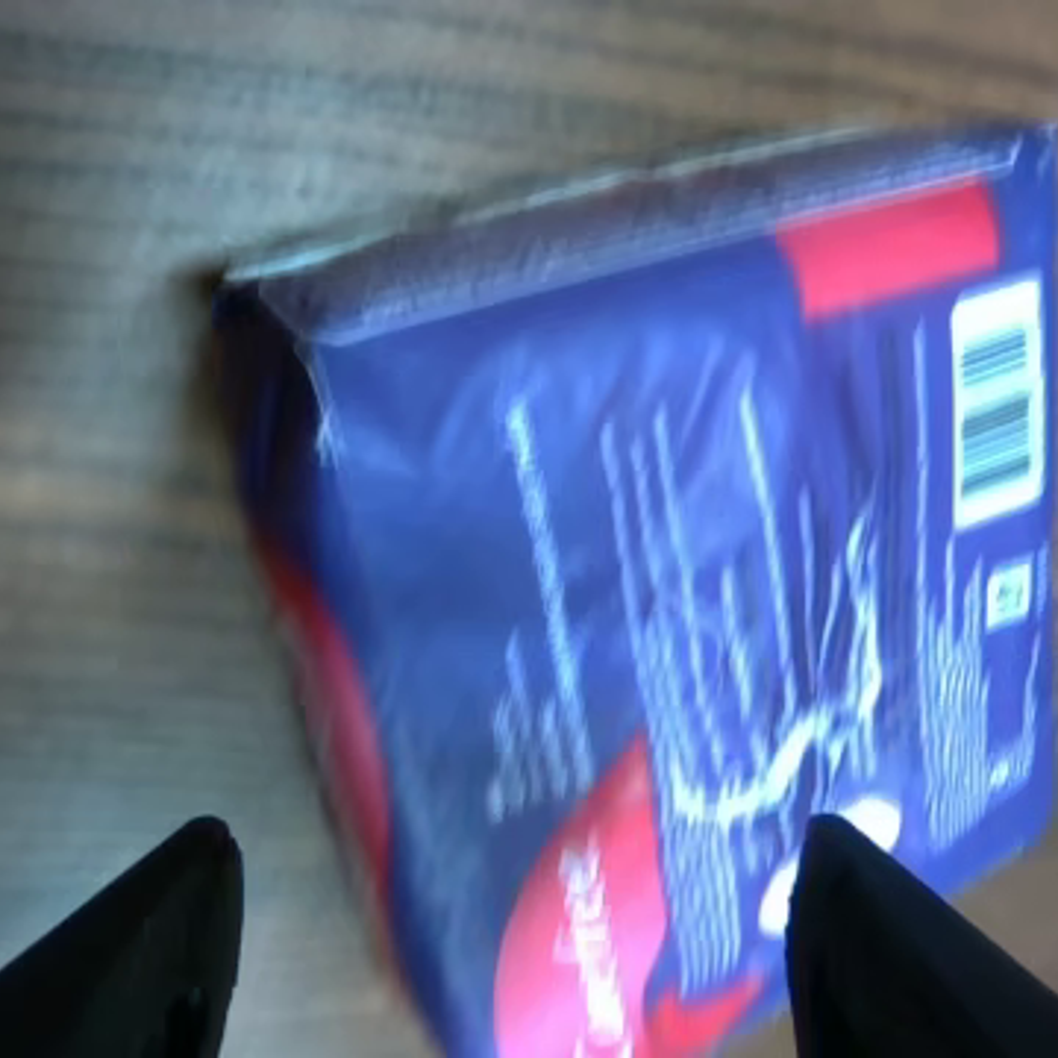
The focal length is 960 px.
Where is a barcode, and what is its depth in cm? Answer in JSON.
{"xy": [1000, 312], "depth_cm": 13.2}
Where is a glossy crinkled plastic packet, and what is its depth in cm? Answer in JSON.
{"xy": [648, 407], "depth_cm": 11.1}
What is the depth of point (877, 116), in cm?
18.7
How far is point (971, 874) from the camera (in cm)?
16.4
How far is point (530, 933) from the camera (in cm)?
12.4
